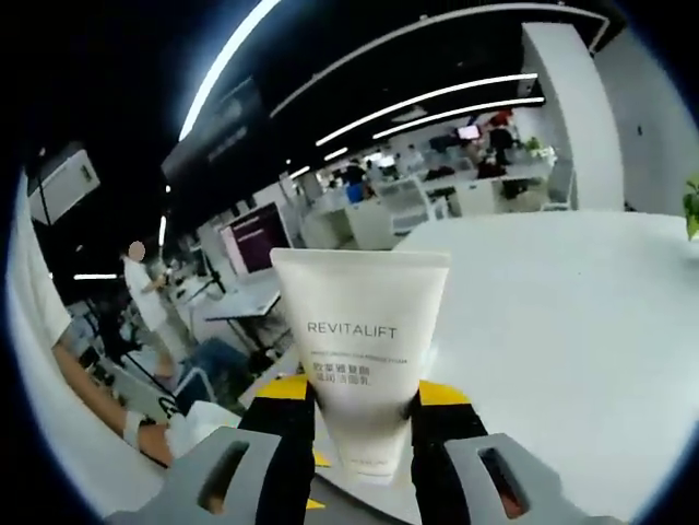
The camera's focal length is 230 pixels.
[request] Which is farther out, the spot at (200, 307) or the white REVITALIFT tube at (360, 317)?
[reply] the spot at (200, 307)
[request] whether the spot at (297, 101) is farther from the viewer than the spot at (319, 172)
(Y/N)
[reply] N
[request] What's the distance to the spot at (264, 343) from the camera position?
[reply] about 1.81 m
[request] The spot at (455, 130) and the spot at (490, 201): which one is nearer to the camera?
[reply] the spot at (490, 201)
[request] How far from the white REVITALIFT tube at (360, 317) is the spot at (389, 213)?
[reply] about 2.18 m
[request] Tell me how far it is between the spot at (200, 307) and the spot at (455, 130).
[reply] about 4.56 m
